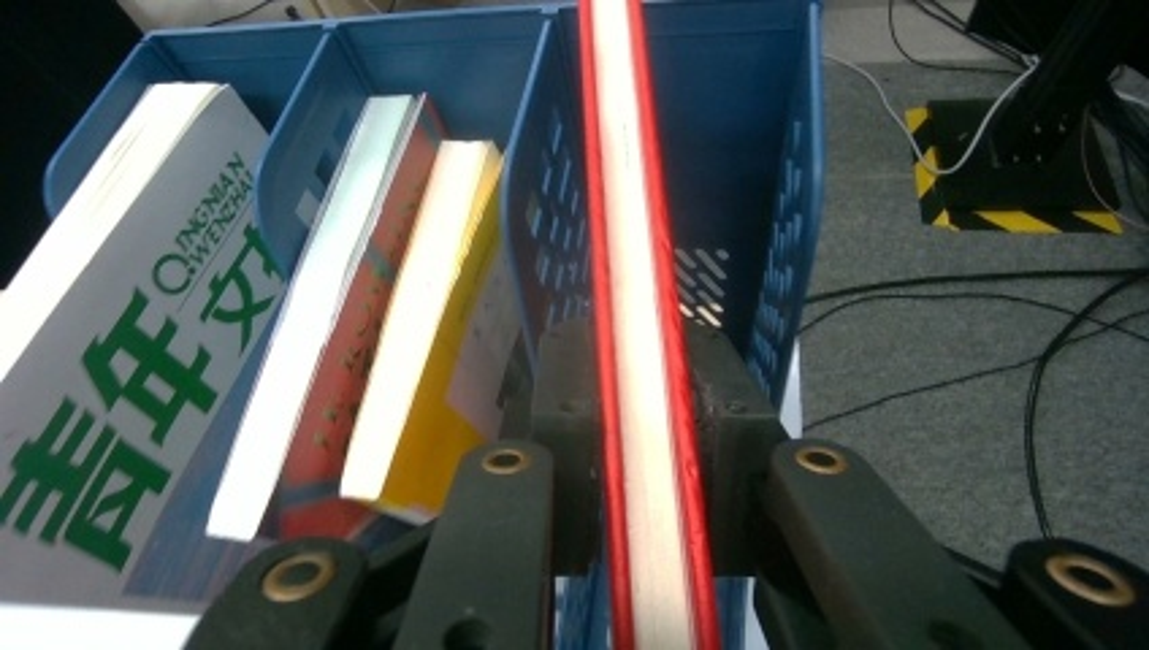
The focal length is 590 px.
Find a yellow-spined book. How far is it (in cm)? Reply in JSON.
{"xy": [432, 410], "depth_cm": 20.3}
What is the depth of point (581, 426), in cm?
7.6
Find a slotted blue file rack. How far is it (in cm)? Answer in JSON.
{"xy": [735, 50], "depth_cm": 19.8}
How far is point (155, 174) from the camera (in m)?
0.207
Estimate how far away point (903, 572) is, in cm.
5.3
